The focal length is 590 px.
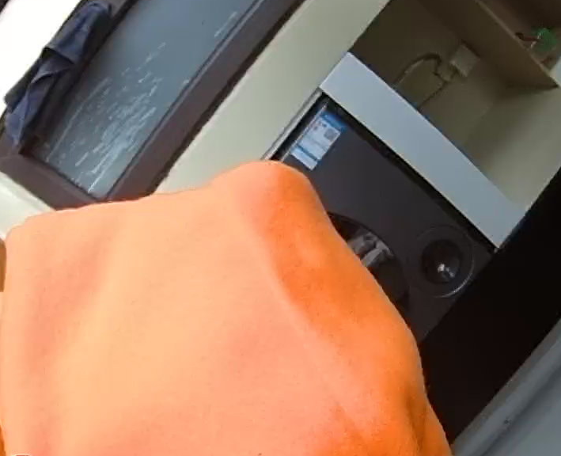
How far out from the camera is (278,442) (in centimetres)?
12.8

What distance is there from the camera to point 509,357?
1.677 metres

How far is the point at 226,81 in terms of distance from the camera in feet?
4.870

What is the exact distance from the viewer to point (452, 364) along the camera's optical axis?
1645 mm

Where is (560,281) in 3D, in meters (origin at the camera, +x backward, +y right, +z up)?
(-1.644, 0.845, -0.134)

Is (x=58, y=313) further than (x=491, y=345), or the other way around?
(x=491, y=345)

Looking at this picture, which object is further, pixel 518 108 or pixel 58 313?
pixel 518 108

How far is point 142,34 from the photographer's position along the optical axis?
145.4 centimetres

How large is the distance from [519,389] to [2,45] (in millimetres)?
2041

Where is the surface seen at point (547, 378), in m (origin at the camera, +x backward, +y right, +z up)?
(-2.072, 1.038, -0.542)

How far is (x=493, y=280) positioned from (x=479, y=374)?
0.956ft

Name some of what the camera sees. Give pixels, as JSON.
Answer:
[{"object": "orange garment", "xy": [212, 369]}]

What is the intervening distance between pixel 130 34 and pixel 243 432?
1.480 m

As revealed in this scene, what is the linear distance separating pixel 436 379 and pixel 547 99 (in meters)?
1.083

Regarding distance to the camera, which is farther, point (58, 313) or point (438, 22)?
point (438, 22)

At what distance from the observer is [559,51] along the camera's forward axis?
1.958m

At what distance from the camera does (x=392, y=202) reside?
1.505 m

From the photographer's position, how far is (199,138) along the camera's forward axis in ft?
4.921
